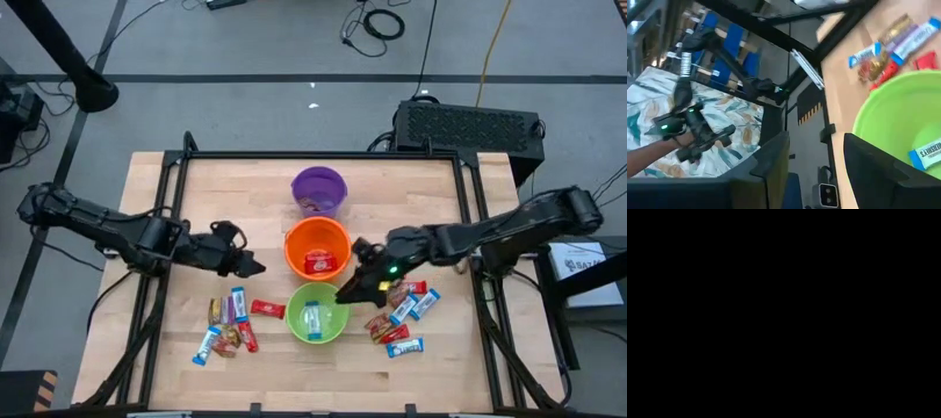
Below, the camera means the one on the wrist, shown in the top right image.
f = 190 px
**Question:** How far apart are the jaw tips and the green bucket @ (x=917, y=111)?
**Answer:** 21.7 centimeters.

